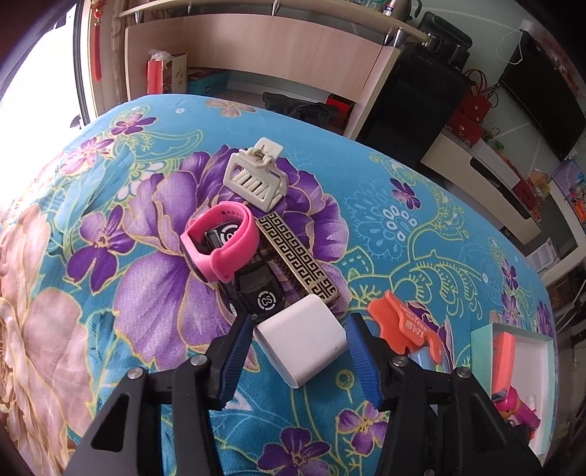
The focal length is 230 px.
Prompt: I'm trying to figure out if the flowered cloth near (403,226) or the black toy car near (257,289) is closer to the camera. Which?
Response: The black toy car.

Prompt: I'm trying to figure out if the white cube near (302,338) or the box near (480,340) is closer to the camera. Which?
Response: The white cube.

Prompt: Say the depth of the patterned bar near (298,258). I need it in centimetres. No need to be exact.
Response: 16 centimetres.

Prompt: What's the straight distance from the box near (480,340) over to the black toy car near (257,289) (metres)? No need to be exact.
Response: 0.22 metres.

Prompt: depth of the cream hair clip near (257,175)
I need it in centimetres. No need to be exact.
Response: 17 centimetres.

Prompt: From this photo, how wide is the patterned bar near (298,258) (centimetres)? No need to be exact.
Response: 2 centimetres.

